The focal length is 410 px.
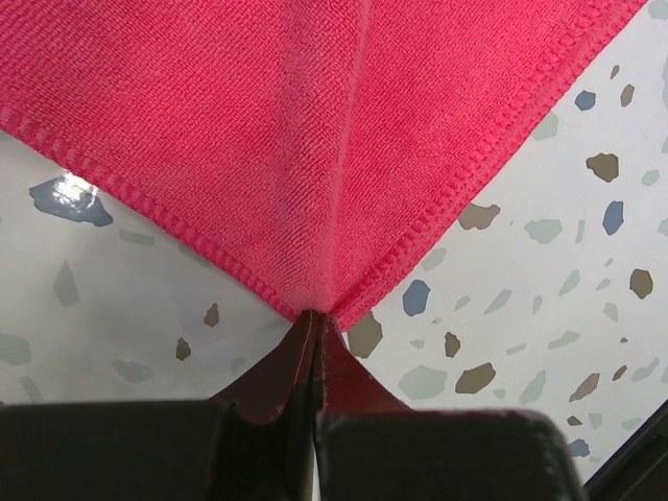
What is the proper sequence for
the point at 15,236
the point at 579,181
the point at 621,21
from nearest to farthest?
the point at 15,236
the point at 621,21
the point at 579,181

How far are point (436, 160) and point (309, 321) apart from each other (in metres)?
0.073

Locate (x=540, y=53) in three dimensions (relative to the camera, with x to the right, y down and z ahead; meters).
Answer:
(0.071, -0.072, 0.144)

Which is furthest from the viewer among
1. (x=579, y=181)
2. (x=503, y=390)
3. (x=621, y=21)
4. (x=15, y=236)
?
(x=503, y=390)

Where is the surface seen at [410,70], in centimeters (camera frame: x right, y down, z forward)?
(2.3, -6.0, 13.3)

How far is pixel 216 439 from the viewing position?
3.4cm

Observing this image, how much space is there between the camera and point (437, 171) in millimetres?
147

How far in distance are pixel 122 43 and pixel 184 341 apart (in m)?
0.095

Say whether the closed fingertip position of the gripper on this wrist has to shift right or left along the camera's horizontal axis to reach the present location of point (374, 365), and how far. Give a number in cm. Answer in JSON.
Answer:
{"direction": "right", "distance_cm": 2.2}

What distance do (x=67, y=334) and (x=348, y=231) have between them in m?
0.099

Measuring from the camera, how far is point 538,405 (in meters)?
0.209

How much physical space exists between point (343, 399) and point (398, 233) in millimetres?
85

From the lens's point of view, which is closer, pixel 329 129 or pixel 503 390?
pixel 329 129

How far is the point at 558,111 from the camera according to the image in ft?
0.514

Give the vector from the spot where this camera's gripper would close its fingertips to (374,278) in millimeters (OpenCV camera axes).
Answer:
(20, -16, 1)

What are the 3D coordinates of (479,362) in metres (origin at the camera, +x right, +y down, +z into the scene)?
(0.064, 0.050, 0.188)

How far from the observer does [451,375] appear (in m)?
0.185

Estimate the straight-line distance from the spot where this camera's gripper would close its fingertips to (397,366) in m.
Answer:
0.048

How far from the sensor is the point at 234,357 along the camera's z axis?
0.151 metres

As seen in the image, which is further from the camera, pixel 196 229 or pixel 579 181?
pixel 579 181

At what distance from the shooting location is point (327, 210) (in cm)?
13.6

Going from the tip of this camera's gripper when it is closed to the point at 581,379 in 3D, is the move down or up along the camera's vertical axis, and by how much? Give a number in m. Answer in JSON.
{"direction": "down", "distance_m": 0.042}

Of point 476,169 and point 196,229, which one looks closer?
point 196,229

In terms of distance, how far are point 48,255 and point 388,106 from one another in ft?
0.383

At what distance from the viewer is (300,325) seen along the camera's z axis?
5.03 inches

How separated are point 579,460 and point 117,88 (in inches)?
11.46

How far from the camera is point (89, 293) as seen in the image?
0.130 m
